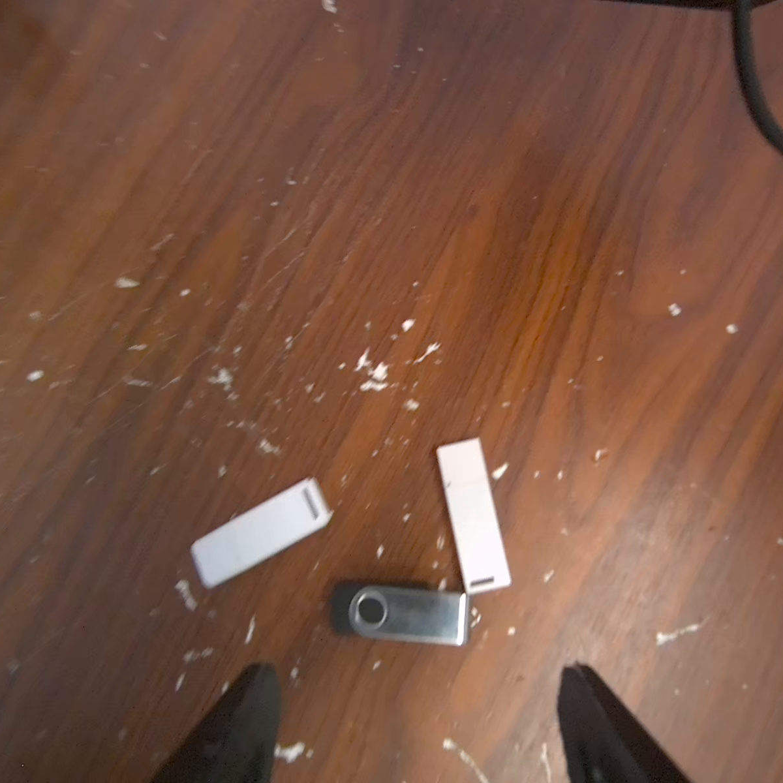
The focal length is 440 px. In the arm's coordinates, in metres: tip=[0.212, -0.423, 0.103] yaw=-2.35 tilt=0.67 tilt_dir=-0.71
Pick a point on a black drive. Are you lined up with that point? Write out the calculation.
Black drive: at (405, 614)
Spot straight below the gripper: (432, 595)
Gap right in the image ≈ -0.011 m
Gap up in the image ≈ -0.006 m
Image right, in the arm's axes = (cos(yaw), sin(yaw)) = (cos(-2.35), sin(-2.35)) = (-0.703, -0.711)
Image up, in the arm's axes = (-sin(yaw), cos(yaw)) = (0.711, -0.703)
Move = gap right * image right + gap up * image up = -0.011 * (-0.703, -0.711) + (-0.006) * (0.711, -0.703) = (0.003, 0.012) m
New position = tip + move = (0.212, -0.423) + (0.003, 0.012) = (0.215, -0.411) m
Length of the move = sqrt(0.003^2 + 0.012^2) = 0.012 m
Lined up (within 0.02 m)? 0.012 < 0.02, so yes
